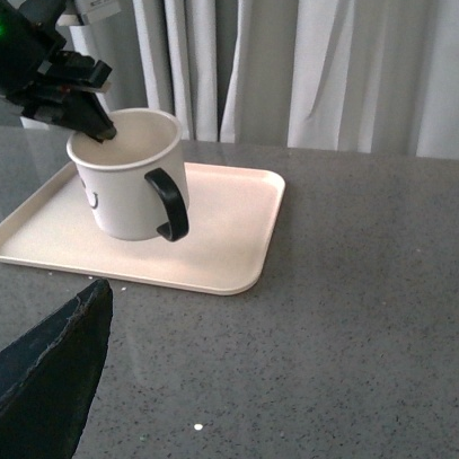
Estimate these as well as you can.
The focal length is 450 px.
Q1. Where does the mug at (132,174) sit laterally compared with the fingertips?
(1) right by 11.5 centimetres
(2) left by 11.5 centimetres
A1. 2

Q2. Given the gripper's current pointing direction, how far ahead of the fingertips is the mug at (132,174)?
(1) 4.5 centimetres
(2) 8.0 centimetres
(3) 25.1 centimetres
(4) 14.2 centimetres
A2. 3

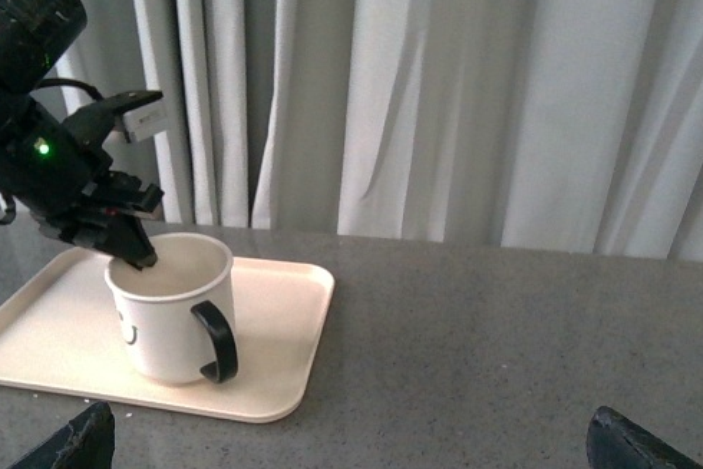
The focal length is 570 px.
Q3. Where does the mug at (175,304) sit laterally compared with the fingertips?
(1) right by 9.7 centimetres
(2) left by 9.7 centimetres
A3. 2

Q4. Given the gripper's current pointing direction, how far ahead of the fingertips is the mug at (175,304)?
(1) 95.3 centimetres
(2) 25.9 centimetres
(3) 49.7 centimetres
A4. 2

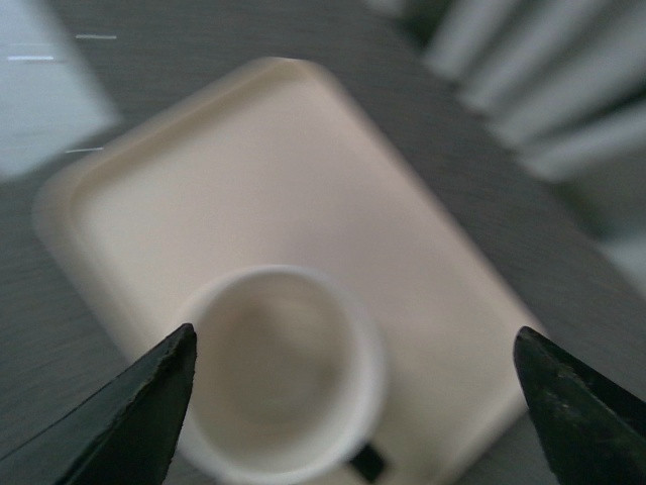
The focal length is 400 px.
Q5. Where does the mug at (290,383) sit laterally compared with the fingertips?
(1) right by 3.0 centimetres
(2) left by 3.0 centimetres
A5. 2

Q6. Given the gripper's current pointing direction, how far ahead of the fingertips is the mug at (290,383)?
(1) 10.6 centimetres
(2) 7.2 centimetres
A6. 1

